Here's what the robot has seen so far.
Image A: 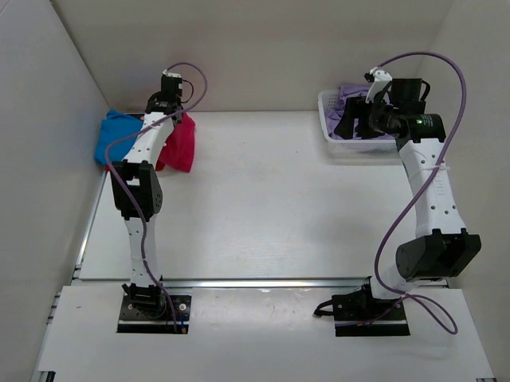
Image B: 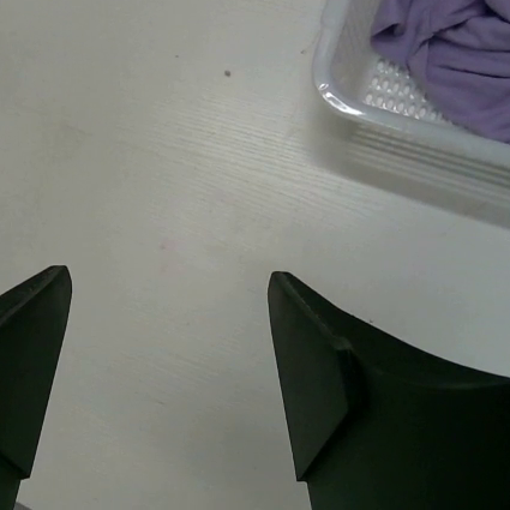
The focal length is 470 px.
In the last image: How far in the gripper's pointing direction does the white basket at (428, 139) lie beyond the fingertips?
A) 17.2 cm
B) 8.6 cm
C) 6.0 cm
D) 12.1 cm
A
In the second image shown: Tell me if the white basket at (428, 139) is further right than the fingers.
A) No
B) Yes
B
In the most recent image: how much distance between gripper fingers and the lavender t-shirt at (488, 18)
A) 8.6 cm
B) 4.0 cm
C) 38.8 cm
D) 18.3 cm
C
